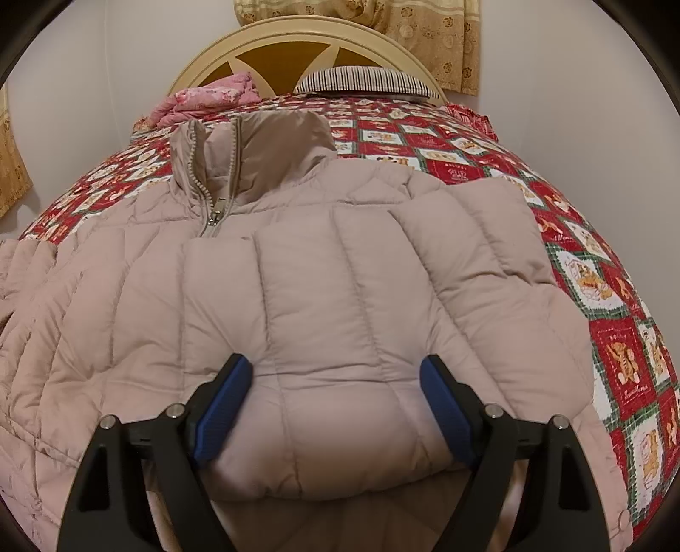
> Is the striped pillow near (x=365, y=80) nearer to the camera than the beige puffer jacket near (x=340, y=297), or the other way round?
the beige puffer jacket
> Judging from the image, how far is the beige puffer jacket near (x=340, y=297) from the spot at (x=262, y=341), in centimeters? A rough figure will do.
4 centimetres
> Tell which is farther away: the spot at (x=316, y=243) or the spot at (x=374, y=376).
the spot at (x=316, y=243)
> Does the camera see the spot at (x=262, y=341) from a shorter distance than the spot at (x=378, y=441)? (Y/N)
N
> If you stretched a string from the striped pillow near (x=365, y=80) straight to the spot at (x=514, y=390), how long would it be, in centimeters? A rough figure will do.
131 centimetres
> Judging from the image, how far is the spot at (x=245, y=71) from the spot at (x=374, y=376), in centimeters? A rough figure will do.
173 centimetres
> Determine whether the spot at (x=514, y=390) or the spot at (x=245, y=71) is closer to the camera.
the spot at (x=514, y=390)
